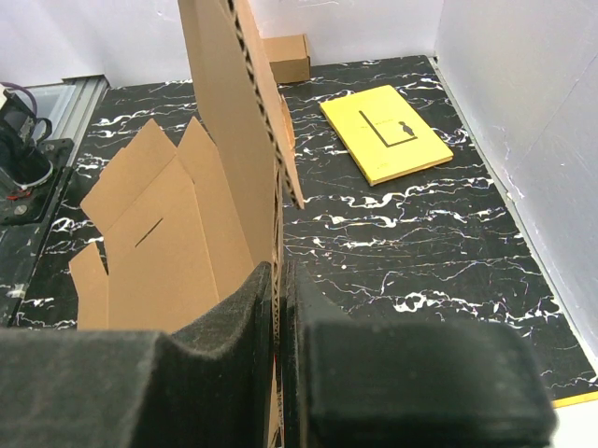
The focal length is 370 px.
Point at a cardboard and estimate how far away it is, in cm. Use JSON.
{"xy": [287, 51], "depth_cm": 74.0}
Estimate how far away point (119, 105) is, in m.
0.76
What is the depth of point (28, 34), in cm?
73.7
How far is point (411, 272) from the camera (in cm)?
49.0
